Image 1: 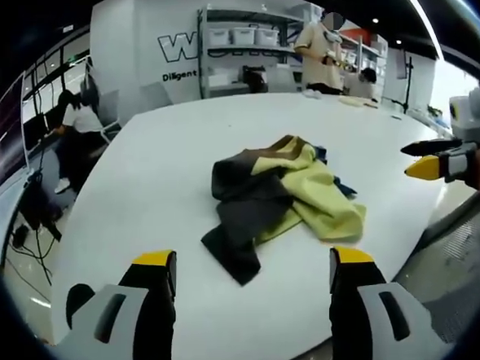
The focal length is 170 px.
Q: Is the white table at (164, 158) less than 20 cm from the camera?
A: No.
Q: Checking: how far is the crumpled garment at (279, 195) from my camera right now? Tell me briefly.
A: Somewhere near 24.7 cm.
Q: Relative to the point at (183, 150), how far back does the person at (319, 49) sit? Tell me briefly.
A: Looks like 60.0 cm.
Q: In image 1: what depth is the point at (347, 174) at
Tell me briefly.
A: Depth: 32.4 cm.
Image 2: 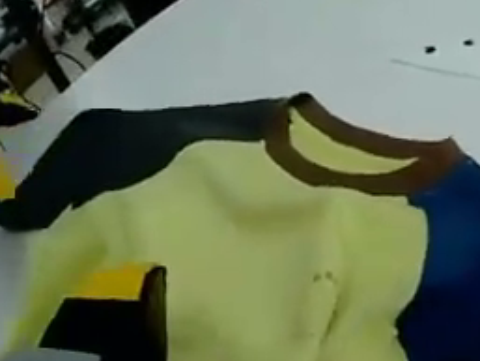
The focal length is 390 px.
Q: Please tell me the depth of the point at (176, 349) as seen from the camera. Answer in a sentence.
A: It's roughly 21.1 cm from the lens.
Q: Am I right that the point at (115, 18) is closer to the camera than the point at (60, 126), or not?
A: No.
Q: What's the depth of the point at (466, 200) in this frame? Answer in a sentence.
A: It's 18.3 cm away.
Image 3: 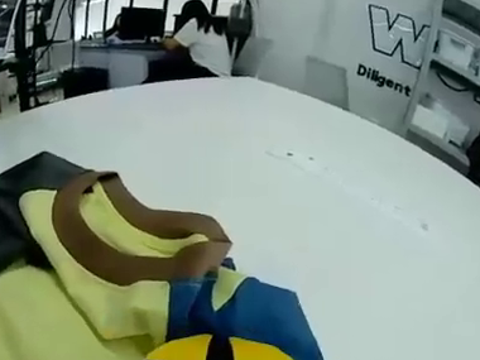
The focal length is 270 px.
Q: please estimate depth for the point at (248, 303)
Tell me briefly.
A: Depth: 12.7 cm.
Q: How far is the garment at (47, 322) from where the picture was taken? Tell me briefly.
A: 9.2 cm or so.
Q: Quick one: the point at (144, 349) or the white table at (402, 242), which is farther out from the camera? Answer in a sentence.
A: The white table at (402, 242) is more distant.
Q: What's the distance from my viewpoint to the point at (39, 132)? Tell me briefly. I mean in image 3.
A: 33.6 cm from the camera.
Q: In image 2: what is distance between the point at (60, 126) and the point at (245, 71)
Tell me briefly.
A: Best guess: 27.4 cm.
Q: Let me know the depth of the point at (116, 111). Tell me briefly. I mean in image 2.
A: 41.3 cm.
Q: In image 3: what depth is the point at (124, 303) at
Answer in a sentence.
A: Its depth is about 10.4 cm.
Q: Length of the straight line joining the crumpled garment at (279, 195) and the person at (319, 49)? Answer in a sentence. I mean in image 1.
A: It comes to 151.2 cm.
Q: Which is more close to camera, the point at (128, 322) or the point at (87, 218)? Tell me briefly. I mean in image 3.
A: The point at (128, 322), it seems.
